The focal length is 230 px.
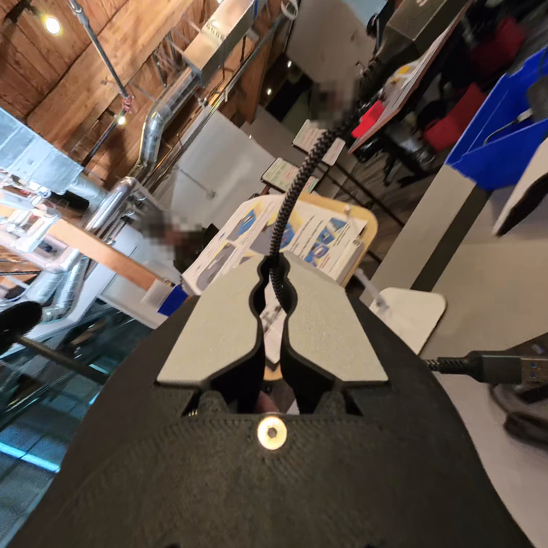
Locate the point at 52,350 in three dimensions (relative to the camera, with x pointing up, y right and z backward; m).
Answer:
(-0.453, -1.313, -1.364)

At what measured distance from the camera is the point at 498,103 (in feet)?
1.445

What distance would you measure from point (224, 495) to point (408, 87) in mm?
2664

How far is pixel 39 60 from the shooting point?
6.688ft

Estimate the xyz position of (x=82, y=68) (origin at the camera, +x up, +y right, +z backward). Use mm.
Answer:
(2051, -1914, -2299)

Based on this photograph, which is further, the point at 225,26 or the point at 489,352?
the point at 225,26

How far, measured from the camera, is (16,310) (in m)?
1.273

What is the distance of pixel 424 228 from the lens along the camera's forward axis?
21.20 inches

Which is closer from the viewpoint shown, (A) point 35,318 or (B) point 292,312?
(B) point 292,312

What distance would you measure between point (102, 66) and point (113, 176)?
1415mm

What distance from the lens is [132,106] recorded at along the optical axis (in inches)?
130.74

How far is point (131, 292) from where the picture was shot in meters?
3.674

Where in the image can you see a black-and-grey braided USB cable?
[296,189]

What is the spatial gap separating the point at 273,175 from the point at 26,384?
5.703 m

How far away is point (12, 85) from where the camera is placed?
198.8 centimetres

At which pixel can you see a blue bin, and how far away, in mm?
(504, 142), 343 mm

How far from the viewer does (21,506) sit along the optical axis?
379.3cm

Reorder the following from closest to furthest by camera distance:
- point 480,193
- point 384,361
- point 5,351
1. point 384,361
2. point 480,193
3. point 5,351

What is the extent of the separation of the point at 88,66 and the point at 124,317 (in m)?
3.893
